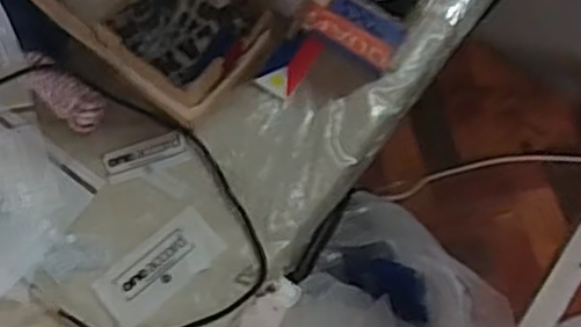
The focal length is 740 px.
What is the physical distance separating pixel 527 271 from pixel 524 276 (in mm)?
10

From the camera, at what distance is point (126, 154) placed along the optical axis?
574mm

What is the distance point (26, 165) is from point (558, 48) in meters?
1.07

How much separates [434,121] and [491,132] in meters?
0.11

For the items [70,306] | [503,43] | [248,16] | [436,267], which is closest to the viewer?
[70,306]

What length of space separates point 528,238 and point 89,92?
41.24 inches

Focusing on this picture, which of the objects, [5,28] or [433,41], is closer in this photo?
[5,28]

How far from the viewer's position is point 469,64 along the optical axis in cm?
143.8

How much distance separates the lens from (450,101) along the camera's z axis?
1.45 meters

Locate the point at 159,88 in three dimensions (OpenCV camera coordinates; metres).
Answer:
(-0.099, -0.057, 0.550)

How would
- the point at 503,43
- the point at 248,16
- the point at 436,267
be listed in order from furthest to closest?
the point at 503,43
the point at 436,267
the point at 248,16

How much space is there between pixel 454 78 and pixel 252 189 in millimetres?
954

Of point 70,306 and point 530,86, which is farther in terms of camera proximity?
point 530,86

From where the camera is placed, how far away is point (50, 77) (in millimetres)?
562

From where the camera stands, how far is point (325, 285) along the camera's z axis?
77.7 centimetres

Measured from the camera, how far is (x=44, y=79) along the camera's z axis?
0.56 m

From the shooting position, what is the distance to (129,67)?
1.816 feet

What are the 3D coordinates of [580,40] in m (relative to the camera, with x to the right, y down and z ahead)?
(0.486, -0.211, 1.346)

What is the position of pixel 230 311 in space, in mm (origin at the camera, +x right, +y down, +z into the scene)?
(-45, 109, 544)

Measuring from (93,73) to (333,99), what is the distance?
7.68 inches

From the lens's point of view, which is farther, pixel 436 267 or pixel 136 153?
pixel 436 267

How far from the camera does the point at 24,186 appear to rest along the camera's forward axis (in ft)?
1.81

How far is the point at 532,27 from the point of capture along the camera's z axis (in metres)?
1.34
